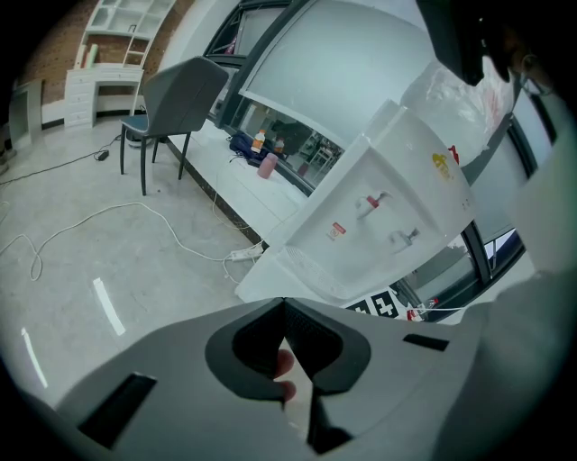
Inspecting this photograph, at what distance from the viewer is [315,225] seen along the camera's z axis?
1.049ft

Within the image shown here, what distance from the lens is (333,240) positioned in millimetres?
319

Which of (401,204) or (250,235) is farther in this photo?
(250,235)

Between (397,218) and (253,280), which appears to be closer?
(397,218)

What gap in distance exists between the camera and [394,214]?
0.236 m

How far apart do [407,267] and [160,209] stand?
1.152 meters

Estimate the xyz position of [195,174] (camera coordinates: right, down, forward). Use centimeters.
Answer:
(-74.4, -45.6, 96.7)

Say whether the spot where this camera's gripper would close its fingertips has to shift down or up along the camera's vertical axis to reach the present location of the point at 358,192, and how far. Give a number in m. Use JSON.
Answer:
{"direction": "up", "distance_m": 0.128}

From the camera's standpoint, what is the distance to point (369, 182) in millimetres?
233

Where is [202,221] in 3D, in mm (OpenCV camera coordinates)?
(-526, -50, 792)

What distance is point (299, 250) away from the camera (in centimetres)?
36.7

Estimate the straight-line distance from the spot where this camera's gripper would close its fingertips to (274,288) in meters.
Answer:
0.360

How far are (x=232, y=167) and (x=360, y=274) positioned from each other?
0.838 m

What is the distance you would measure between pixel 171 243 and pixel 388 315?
2.862ft

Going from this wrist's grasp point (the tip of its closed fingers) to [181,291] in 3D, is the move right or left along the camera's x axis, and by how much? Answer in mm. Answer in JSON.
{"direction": "left", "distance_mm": 463}

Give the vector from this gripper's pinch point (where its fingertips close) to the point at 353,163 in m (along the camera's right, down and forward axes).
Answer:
(0.113, -0.169, 0.100)

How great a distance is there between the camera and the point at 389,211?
238 millimetres

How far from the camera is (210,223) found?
0.815 m

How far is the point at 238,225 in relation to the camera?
904 millimetres

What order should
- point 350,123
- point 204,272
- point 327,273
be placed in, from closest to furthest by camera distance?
point 327,273 < point 204,272 < point 350,123

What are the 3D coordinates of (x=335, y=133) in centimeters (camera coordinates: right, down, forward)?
(33.3, -62.3, 75.0)

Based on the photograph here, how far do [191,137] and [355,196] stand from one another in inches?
51.00

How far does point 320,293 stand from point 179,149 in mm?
1578

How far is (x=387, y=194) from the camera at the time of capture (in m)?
0.193

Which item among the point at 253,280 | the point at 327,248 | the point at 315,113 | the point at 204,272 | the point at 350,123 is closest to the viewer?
the point at 327,248

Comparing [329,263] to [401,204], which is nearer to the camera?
[401,204]

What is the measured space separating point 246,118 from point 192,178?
2.507 ft
